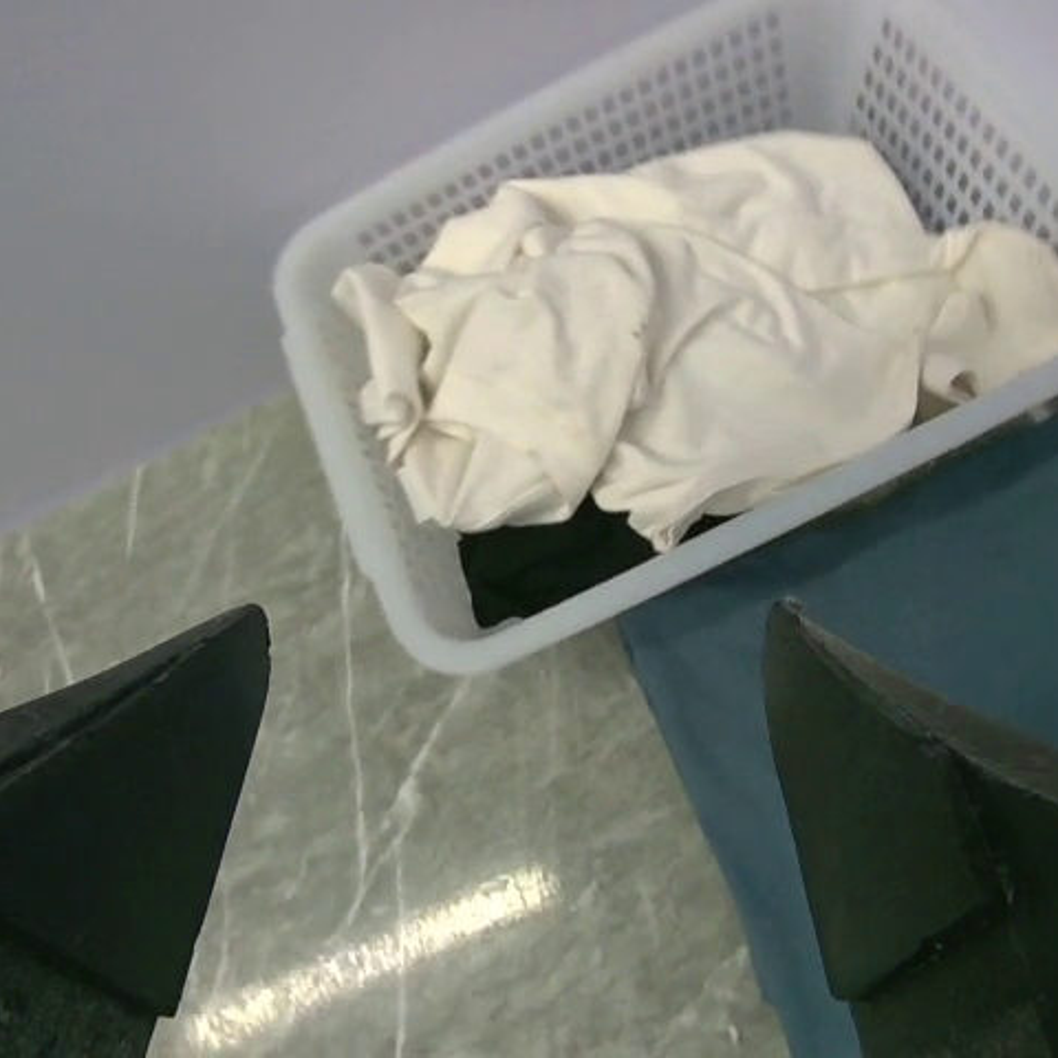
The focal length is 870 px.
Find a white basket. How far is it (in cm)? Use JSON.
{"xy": [889, 71], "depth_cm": 43.4}
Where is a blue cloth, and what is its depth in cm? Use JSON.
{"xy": [1017, 583], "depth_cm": 38.1}
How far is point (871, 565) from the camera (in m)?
0.397
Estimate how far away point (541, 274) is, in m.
0.380
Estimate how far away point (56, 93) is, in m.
0.358
